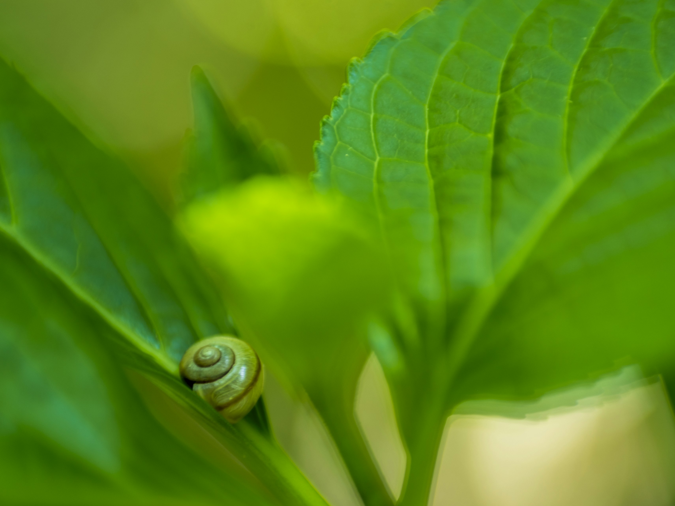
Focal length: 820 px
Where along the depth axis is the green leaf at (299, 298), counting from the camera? approximately 15.8 centimeters
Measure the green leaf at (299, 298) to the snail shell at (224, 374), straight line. approximately 3.5 centimeters
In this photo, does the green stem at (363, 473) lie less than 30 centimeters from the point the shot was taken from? yes
